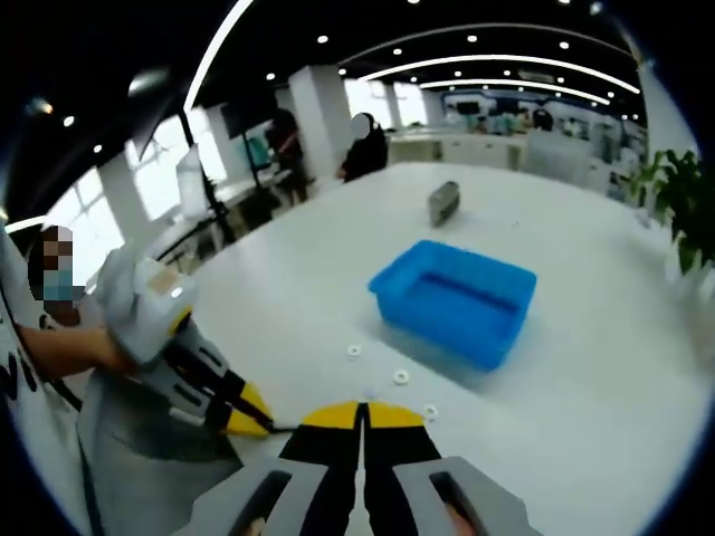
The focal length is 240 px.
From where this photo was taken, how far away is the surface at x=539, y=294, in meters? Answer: approximately 0.265 m
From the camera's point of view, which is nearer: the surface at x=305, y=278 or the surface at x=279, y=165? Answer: the surface at x=305, y=278
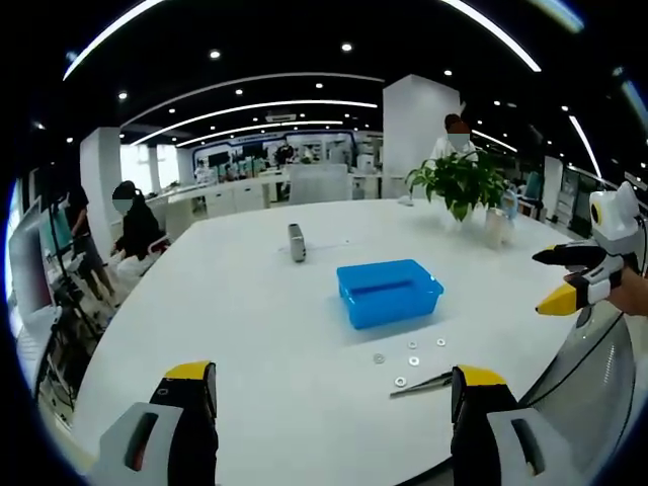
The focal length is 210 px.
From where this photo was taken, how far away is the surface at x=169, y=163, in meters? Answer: approximately 3.791 m
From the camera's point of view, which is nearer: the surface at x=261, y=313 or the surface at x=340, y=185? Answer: the surface at x=261, y=313
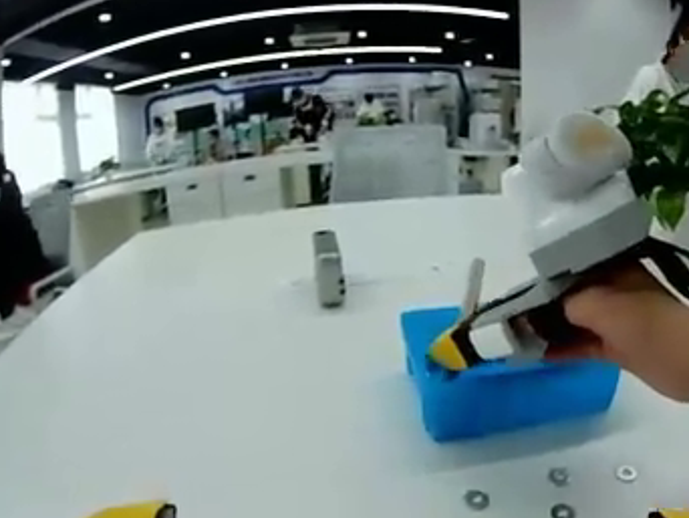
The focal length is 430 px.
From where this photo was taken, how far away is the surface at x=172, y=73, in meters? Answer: approximately 5.285 m
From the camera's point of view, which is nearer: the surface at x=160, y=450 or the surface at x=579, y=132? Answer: the surface at x=579, y=132
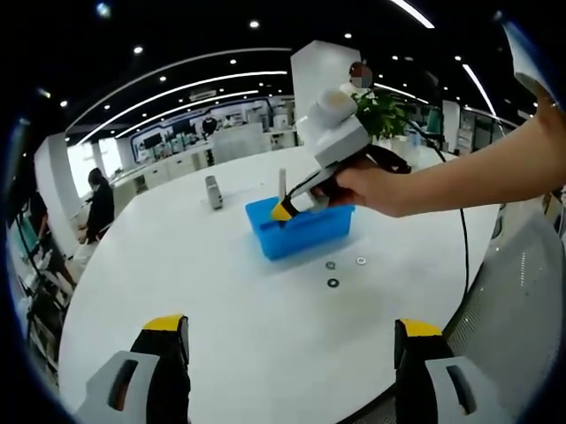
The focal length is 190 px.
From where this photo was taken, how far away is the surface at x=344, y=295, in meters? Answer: approximately 0.226 m
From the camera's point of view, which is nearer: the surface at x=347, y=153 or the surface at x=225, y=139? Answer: the surface at x=347, y=153
